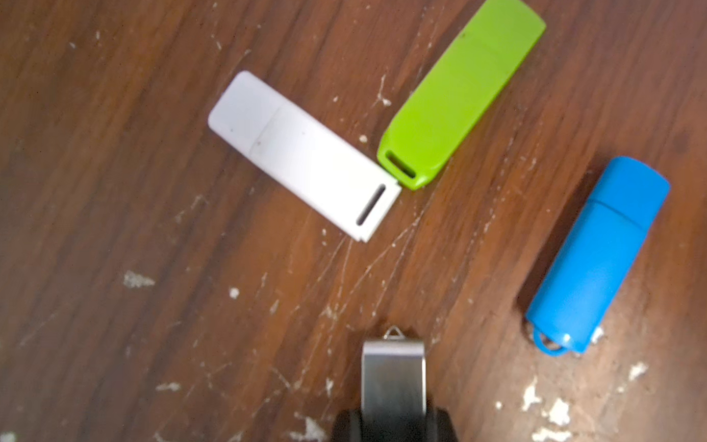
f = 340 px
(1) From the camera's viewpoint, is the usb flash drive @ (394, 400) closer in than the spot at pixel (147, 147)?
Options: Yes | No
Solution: Yes
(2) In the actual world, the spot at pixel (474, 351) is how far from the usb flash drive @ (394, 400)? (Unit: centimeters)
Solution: 2.6 centimeters.
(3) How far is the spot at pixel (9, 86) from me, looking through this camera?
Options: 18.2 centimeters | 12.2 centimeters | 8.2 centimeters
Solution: 12.2 centimeters
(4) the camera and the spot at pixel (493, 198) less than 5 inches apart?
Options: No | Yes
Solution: Yes
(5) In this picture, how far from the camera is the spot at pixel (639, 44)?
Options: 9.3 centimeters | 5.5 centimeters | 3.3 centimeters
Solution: 9.3 centimeters
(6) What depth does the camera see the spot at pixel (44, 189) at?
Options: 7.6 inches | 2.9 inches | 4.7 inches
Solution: 4.7 inches
